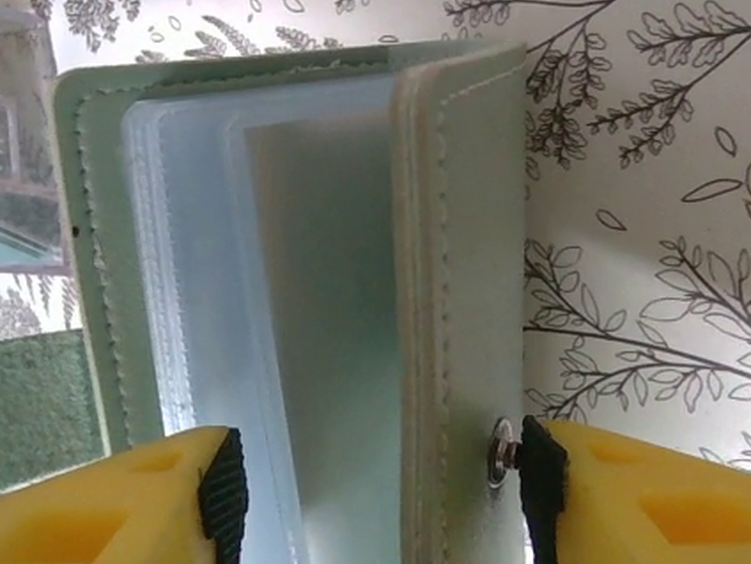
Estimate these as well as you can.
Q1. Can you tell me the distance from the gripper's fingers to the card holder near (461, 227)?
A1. Around 33 mm to the card holder near (461, 227).

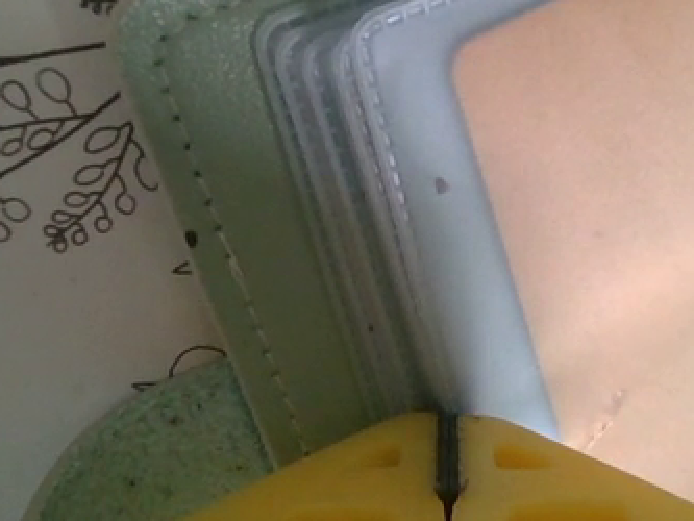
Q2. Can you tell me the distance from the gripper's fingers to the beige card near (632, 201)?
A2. Around 36 mm to the beige card near (632, 201).

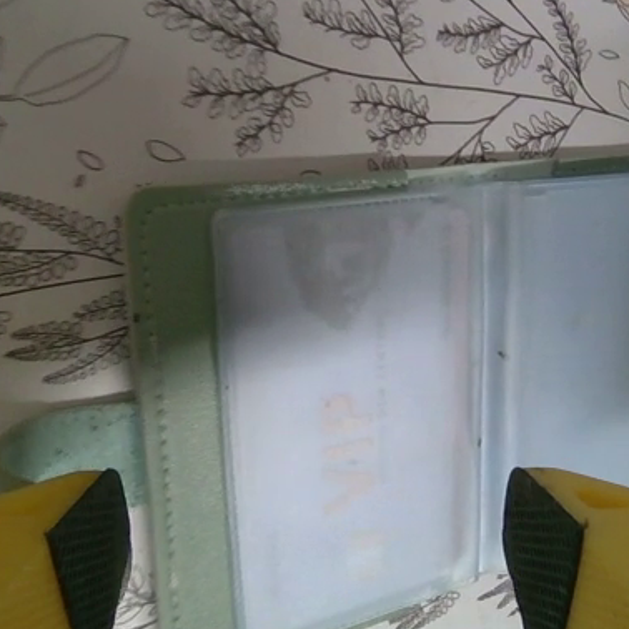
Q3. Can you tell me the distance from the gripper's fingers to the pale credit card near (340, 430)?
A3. Around 42 mm to the pale credit card near (340, 430).

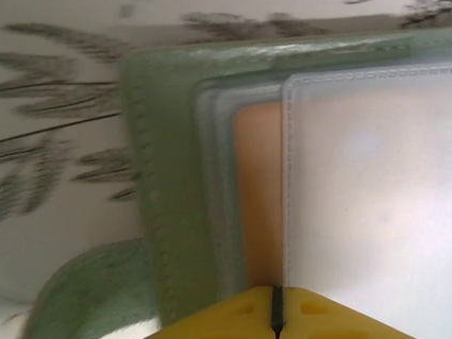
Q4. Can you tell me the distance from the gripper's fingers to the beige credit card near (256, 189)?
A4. Around 29 mm to the beige credit card near (256, 189).

